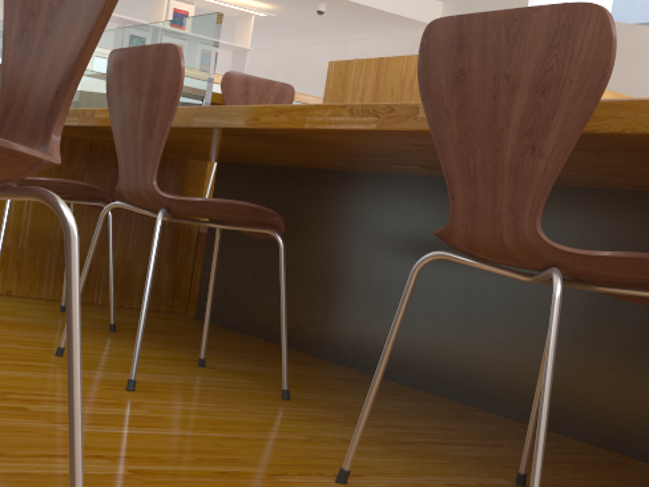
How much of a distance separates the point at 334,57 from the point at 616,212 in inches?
386

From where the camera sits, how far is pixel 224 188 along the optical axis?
4.11 m

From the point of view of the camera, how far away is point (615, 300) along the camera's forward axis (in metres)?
2.53

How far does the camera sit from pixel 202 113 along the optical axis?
8.74 ft

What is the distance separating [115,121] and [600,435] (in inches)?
49.3

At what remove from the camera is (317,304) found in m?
3.52

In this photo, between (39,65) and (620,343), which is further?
(620,343)

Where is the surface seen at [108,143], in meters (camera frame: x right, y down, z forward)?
(-0.73, -0.34, 4.03)

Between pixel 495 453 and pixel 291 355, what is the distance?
1260 millimetres

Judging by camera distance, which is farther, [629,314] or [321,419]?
[629,314]

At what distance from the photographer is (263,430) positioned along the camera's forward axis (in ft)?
6.90

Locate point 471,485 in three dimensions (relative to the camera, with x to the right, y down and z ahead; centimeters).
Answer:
(24, 39, 188)

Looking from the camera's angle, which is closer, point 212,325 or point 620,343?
point 620,343

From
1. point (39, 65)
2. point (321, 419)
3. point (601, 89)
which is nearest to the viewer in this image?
point (39, 65)

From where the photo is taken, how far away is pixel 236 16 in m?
11.2

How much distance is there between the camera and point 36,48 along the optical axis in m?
1.18

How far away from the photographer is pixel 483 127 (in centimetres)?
159

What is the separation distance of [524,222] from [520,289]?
49.9 inches

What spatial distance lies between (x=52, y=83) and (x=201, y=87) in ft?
11.1

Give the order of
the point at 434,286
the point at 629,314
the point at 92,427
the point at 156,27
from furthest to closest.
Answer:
the point at 156,27 > the point at 434,286 > the point at 629,314 > the point at 92,427

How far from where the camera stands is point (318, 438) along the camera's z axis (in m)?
2.10

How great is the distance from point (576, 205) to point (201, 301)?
1816 millimetres

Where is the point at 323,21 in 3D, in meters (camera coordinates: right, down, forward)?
(0.00, -2.08, 11.21)
